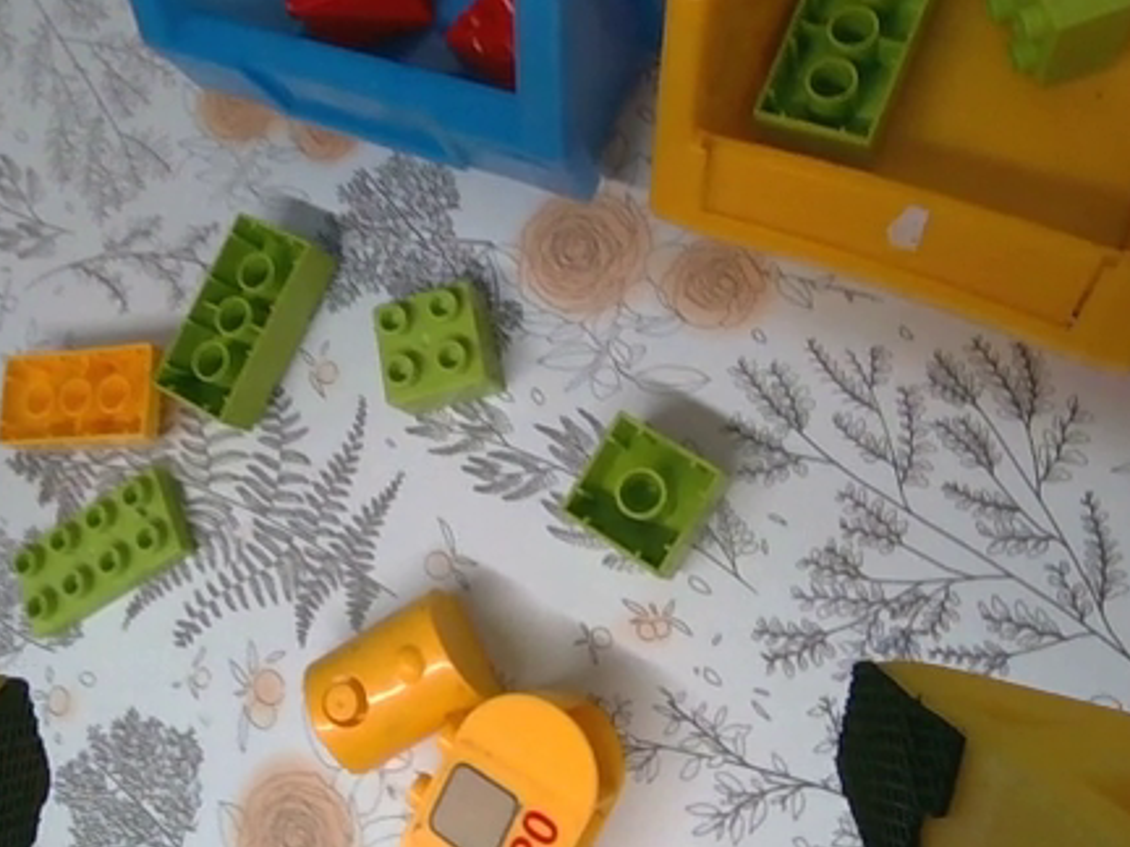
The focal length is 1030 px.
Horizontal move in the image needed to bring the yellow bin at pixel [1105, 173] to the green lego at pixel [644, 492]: left.
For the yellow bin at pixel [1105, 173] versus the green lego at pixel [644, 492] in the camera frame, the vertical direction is up.
